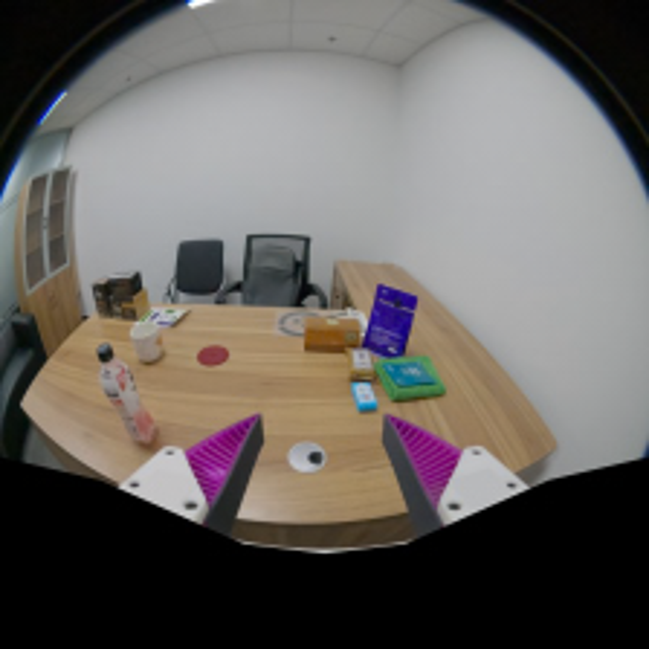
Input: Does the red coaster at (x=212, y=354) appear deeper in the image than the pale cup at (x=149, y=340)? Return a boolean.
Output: True
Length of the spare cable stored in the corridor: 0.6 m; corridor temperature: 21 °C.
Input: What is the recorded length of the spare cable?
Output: 0.6 m
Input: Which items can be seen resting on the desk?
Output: The desk holds a bottle, a white cup, several boxes and packets, a purple package, a green and teal package, a dark red disc and a white disc with a dark spot.
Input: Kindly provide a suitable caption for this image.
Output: A gripper reaches towards assorted objects on a wooden office desk.
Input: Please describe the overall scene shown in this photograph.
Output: The photograph presents a wide, fisheye view of an office with white walls and a wooden desk bearing assorted items. Two dark chairs stand behind the desk, and a wooden cabinet is visible at the left. The magenta-lined jaws of a gripper extend into the lower part of the view.
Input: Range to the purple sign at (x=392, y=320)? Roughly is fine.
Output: Approximately 68 cm
